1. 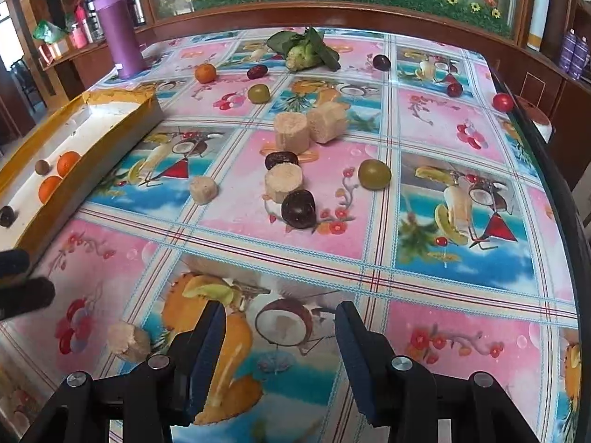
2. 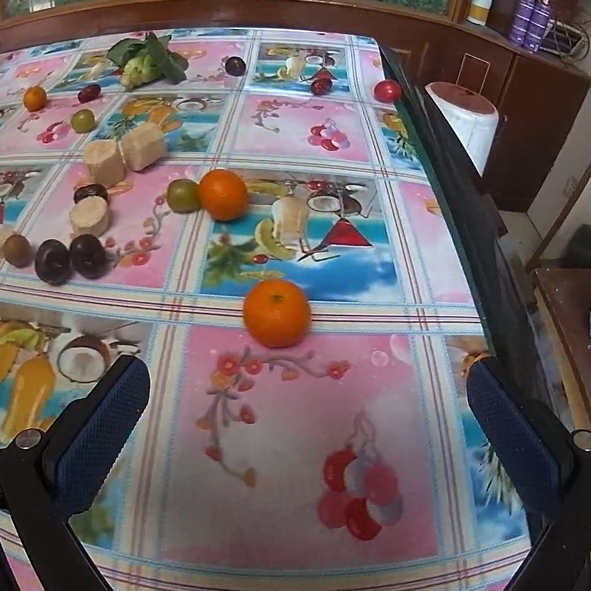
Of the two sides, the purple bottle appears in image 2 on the right.
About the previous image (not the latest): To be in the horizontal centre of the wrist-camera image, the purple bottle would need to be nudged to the right.
